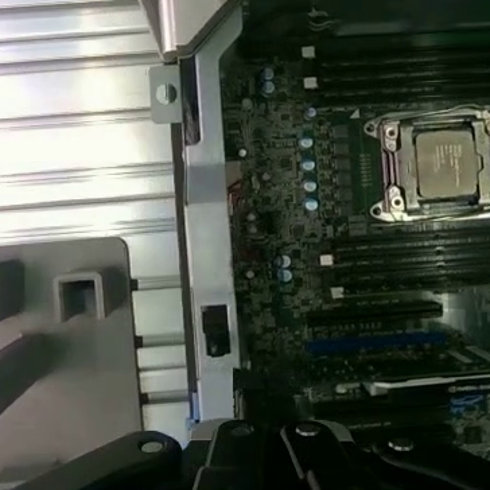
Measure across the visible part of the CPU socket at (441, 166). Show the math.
Physical size: about 7.3 cm
Edge pixels: (438, 111), (445, 219)
Size in pixels = sqrt((445 - 438)^2 + (219 - 111)^2) = 108 px
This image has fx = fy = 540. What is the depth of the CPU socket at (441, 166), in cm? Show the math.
Distance from the camera = focal length * physical size / size in pixels = 540 * 7.3 / 108 = 36.5 cm
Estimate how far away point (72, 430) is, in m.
0.361
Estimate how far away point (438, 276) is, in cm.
35.7
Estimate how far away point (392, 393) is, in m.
0.287
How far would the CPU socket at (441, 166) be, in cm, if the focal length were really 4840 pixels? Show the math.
Distance from the camera = focal length * physical size / size in pixels = 4840 * 7.3 / 108 = 327.1 cm
